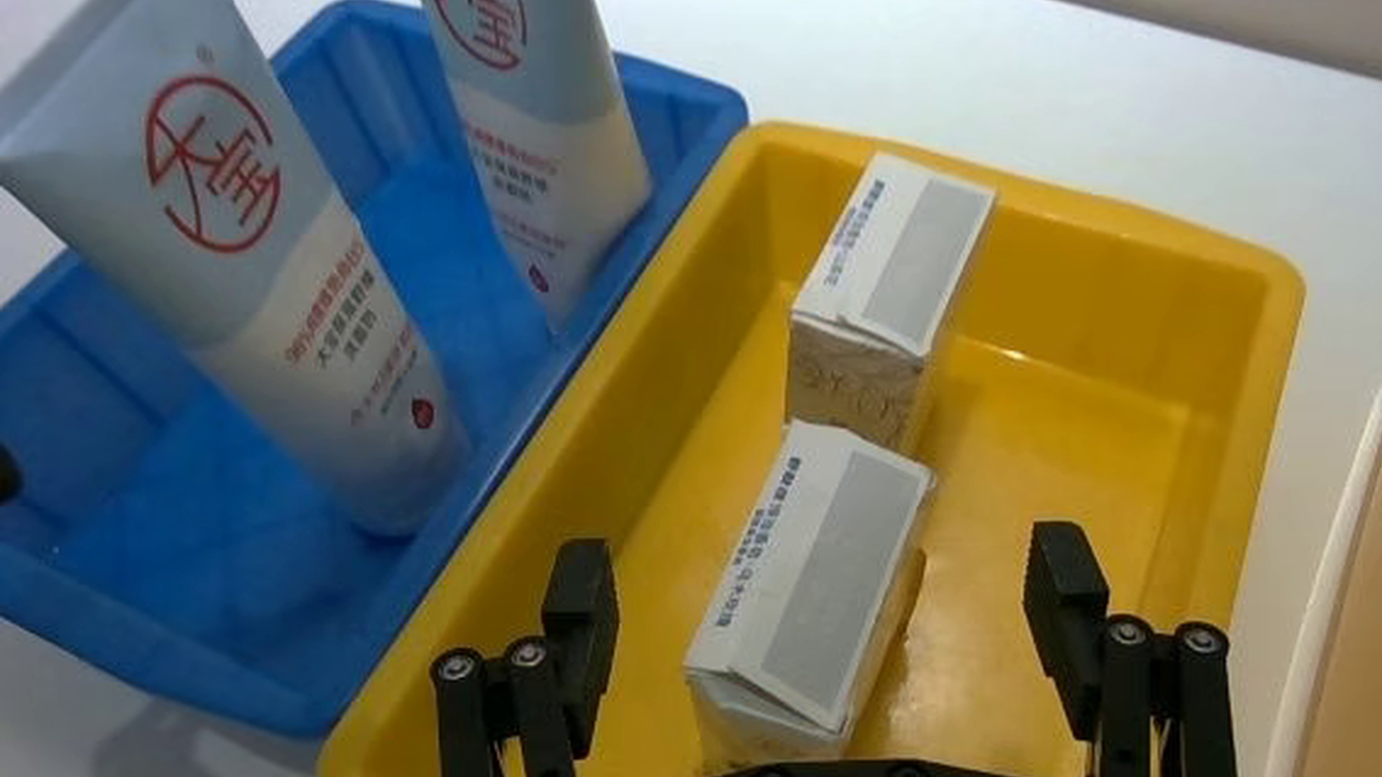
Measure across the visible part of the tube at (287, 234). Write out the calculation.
Real size ≈ 13.4 cm
Edge pixels: (66, 24), (442, 382)
Size in pixels = √((442 - 66)² + (382 - 24)²) = 519 px
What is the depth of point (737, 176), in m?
0.302
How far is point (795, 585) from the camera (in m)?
0.185
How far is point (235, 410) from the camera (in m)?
0.351
